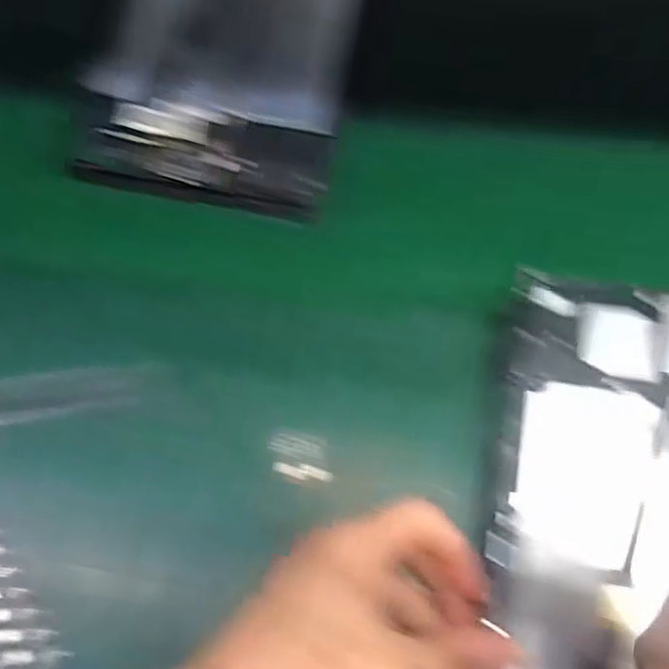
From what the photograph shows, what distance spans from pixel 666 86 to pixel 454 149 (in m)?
0.182

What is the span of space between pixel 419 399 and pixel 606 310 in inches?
13.98

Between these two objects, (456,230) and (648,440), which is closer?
(648,440)

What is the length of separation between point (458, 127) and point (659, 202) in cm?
19.5

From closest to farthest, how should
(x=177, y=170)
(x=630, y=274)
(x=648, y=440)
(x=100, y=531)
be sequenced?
(x=648, y=440) → (x=177, y=170) → (x=100, y=531) → (x=630, y=274)

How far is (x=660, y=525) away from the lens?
0.312 meters

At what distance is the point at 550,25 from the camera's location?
657 mm

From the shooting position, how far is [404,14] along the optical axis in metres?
0.668

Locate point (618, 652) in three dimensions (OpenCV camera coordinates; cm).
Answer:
(12.4, 14.1, 28.8)

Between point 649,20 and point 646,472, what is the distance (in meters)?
0.461

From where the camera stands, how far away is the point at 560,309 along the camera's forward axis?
1.147 feet

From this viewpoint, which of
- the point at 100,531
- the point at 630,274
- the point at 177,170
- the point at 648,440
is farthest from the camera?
the point at 630,274

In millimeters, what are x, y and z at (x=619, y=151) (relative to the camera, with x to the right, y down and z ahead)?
(253, -157, 645)

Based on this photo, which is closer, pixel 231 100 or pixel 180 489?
pixel 231 100

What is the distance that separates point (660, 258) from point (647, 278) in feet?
0.065

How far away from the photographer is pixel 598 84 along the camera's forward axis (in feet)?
2.134

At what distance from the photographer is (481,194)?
687 mm

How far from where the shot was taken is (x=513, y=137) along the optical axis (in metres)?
0.678

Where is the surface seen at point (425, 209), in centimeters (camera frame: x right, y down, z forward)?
(8.7, -11.7, 69.4)

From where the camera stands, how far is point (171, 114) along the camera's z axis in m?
0.397

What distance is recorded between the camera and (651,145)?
63.2 centimetres

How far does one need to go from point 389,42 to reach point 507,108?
0.127 metres

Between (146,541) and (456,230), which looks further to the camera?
(456,230)
